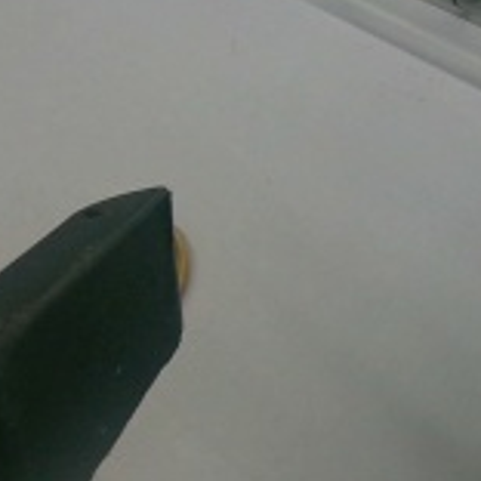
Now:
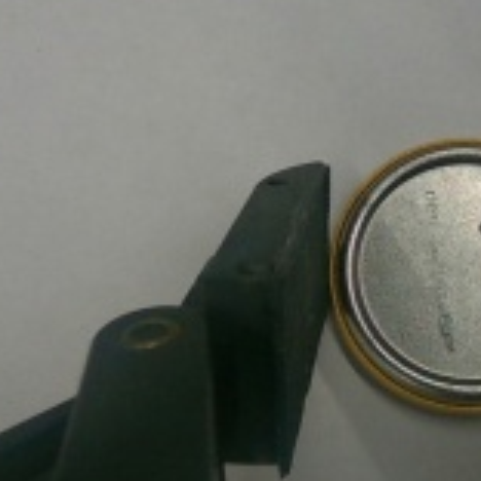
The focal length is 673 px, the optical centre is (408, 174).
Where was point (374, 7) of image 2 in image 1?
[61, 153]
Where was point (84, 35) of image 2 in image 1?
out of view
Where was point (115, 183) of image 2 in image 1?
out of view
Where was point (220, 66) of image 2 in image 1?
out of view
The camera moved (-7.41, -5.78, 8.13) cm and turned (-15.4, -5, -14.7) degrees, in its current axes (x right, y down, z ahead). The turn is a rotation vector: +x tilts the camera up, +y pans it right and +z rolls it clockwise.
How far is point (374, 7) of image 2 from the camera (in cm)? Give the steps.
Match in image 1: (61, 153)
Lens distortion: small
With the camera's turn undone = (61, 153) rotated by (15.4, 5, 14.7) degrees = (153, -112)
Shift in x = 153 - 374 = -221 px
Pixels from centre = 153 - 408 = -255 px
Depth = (focal length · move right - pixels from centre · move ahead) / shift = (673 · (-7.41) - (-255) · 8.13) / (-221) = (-4986.93 - (-2073.15)) / (-221) = -2913.78 / (-221) = 13.2 cm
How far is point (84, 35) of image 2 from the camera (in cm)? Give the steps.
Match in image 1: out of view, so can't triangulate
Depth by eye ≈ 12.9 cm
